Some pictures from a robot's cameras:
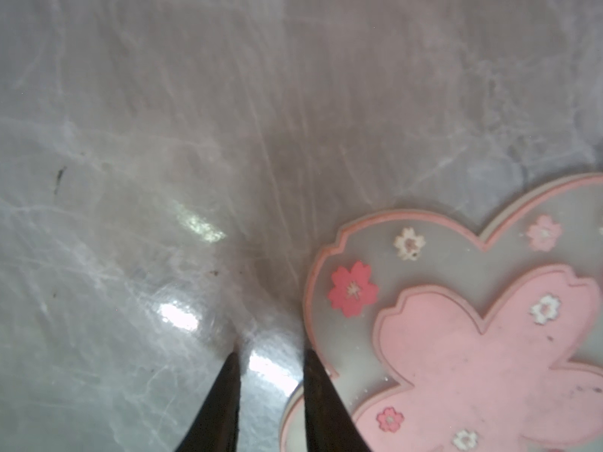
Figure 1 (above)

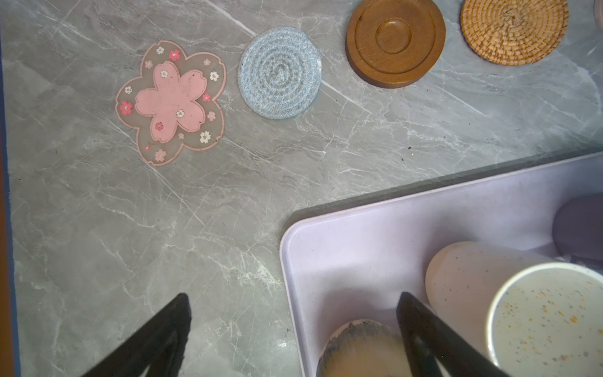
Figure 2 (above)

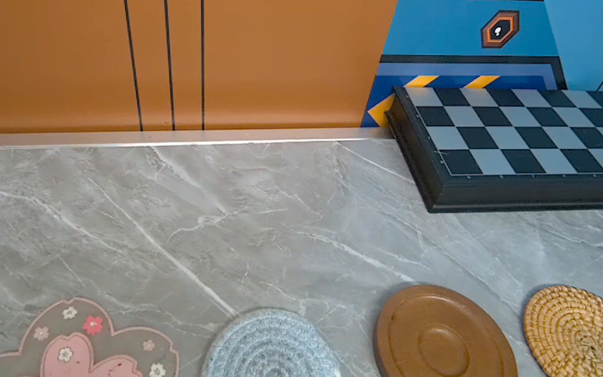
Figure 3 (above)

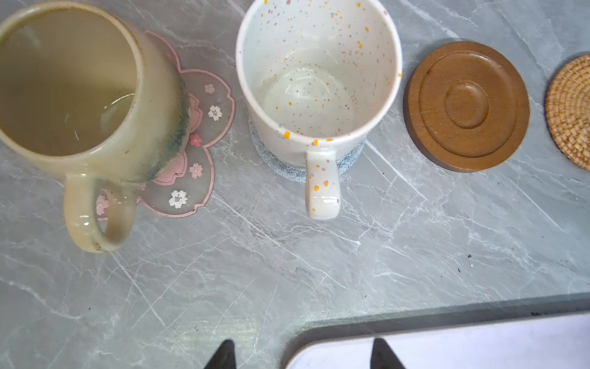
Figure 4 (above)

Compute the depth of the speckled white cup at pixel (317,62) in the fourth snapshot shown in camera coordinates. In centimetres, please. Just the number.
23.8
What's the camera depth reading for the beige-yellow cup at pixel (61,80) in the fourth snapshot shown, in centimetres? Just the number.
19.8
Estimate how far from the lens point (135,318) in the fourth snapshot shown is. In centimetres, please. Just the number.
23.4
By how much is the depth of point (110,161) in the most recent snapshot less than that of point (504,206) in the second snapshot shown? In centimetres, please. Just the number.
6.0
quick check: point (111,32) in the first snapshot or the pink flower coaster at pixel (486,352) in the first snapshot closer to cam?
point (111,32) in the first snapshot
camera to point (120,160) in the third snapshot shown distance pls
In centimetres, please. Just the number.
44.4
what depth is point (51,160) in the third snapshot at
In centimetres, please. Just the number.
42.9
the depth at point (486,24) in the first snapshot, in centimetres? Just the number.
7.6
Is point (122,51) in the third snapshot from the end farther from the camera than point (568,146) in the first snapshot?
yes
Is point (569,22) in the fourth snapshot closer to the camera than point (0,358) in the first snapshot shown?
no
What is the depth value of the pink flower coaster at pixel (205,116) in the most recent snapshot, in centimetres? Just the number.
25.3
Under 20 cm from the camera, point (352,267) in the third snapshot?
no
